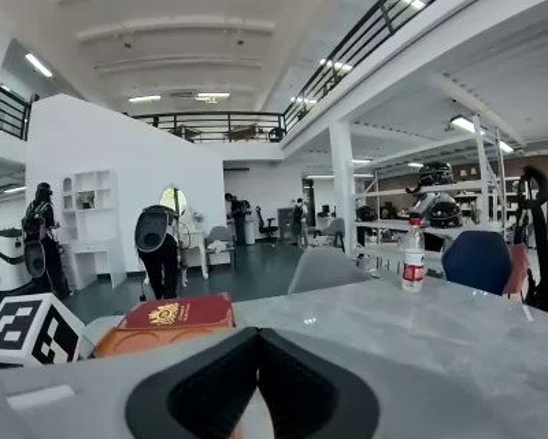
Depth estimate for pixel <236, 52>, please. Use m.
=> approximately 5.46 metres
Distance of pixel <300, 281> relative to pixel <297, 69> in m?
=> approximately 7.16 metres
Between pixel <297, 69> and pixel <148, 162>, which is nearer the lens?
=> pixel <148, 162>
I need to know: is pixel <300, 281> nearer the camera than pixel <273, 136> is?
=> yes
